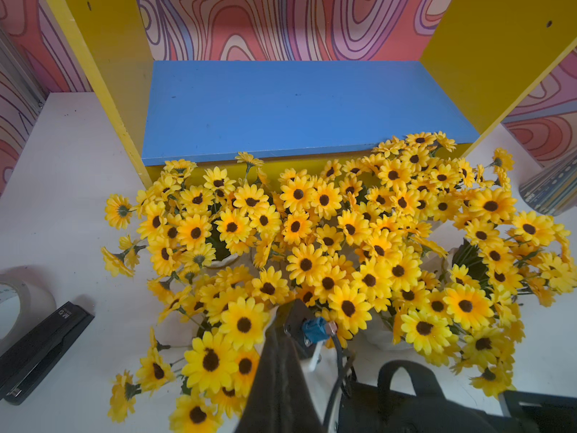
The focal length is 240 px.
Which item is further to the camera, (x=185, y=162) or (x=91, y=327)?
(x=91, y=327)

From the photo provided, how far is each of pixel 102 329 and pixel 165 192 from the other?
0.681ft

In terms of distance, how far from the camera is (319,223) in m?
0.26

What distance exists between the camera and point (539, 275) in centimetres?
29.7

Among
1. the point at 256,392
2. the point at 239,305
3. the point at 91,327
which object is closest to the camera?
the point at 256,392

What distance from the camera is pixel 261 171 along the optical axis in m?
0.33

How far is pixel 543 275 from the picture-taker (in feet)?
0.84

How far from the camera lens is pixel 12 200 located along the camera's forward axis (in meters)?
0.37

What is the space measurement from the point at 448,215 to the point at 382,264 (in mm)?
177

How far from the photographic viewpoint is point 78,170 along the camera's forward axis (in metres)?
0.41

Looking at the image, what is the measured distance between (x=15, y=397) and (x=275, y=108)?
45.2 cm

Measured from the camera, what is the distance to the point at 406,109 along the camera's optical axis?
397 millimetres

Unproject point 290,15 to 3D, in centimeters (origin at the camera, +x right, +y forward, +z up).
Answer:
(0.4, 53.4, 41.9)

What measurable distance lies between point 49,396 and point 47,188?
0.30 meters

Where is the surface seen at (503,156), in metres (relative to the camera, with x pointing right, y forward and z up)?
(0.302, 0.356, 0.079)

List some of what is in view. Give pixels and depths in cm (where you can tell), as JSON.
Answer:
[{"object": "blooms", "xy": [320, 244], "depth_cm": 24.8}, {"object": "white pot", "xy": [381, 334]}]

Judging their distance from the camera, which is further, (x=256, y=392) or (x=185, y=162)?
(x=185, y=162)

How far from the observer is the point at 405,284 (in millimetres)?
237
